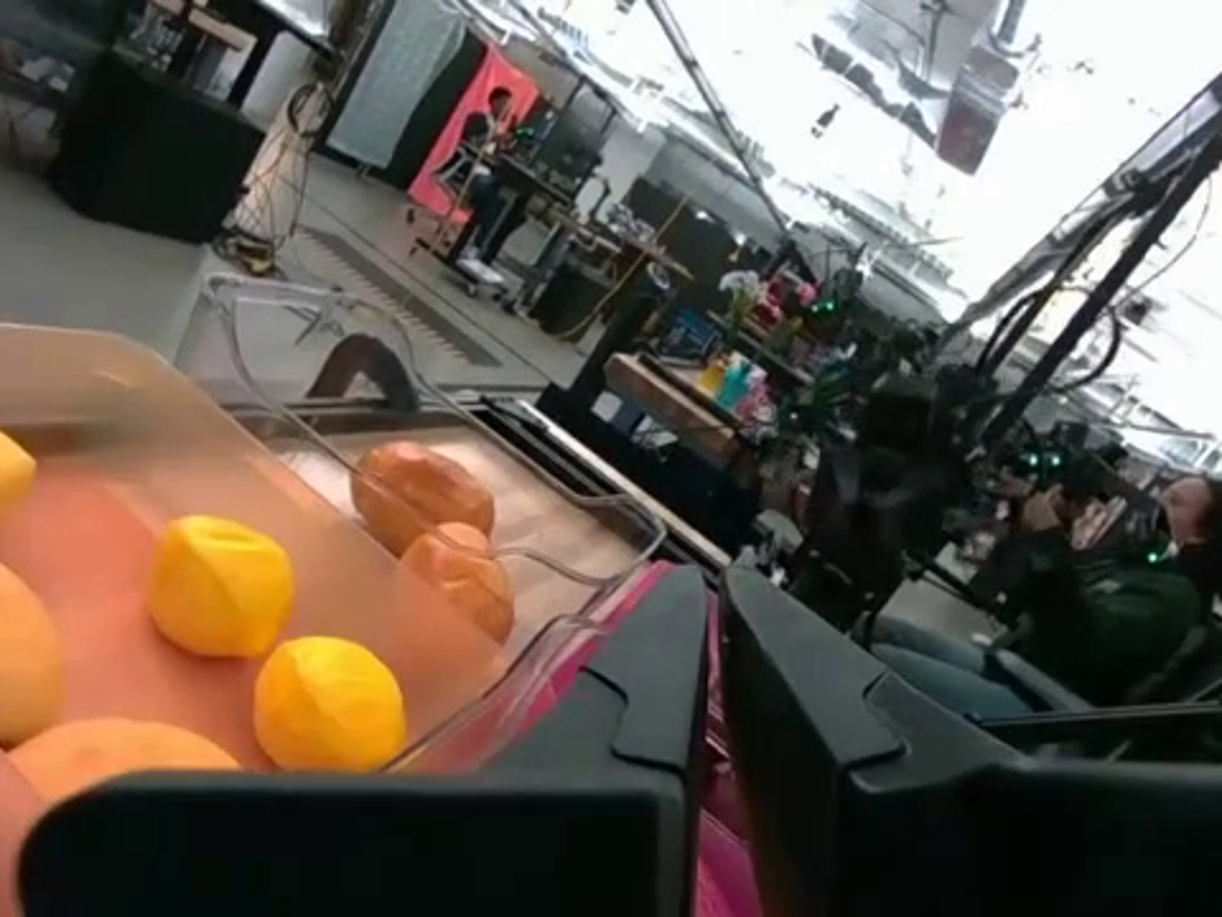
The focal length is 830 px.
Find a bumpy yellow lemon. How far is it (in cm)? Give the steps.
Pixel: (220, 576)
Endpoints: (209, 655), (235, 523)
Size in pixels = sqrt((235 - 209)**2 + (655 - 523)**2) = 135 px
Actual size ~ 5.4 cm
Distance = focal length * actual size / size in pixels = 830 * 5.4 / 135 = 33.2 cm
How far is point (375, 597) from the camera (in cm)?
36.5
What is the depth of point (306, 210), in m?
4.987
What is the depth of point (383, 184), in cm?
585.3
